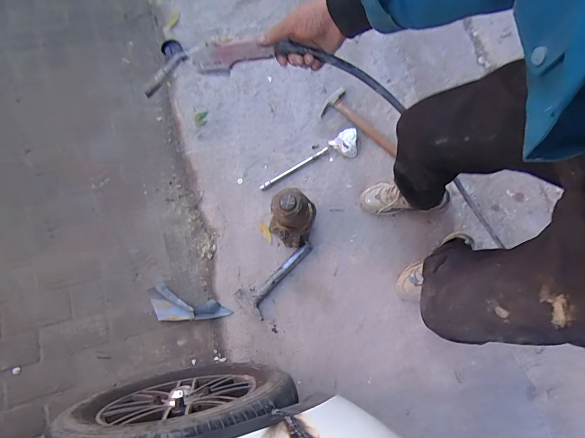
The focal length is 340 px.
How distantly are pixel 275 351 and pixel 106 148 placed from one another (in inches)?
35.54

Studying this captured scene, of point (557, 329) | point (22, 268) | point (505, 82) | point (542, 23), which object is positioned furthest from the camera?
point (22, 268)

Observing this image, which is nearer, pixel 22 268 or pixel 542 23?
pixel 542 23

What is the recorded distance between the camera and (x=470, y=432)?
95.8 cm

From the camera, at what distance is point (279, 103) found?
122.7cm

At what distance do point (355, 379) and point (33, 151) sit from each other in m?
1.267

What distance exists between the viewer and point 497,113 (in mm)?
538

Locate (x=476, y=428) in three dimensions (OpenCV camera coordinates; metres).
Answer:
(0.518, 0.589, 0.961)

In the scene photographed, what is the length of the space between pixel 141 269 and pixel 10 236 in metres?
0.401

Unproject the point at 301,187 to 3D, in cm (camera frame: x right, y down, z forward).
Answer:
(3.1, -10.8, 118.0)

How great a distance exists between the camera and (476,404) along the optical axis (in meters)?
0.970

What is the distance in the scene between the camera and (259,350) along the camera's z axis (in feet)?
3.510

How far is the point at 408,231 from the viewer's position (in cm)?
110.6

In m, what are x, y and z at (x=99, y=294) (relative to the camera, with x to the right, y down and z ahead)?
(-0.611, 0.239, 1.082)

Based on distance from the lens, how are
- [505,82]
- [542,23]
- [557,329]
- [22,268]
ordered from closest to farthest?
[542,23]
[557,329]
[505,82]
[22,268]

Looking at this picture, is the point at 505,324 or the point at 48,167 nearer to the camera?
the point at 505,324

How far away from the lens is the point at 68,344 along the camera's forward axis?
1.038 m

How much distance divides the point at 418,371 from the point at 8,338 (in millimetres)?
1207

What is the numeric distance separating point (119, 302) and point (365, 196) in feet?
2.806

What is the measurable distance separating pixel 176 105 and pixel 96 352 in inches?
34.48

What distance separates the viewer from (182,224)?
45.79 inches

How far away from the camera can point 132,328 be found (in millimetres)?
1062

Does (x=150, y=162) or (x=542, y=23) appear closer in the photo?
(x=542, y=23)
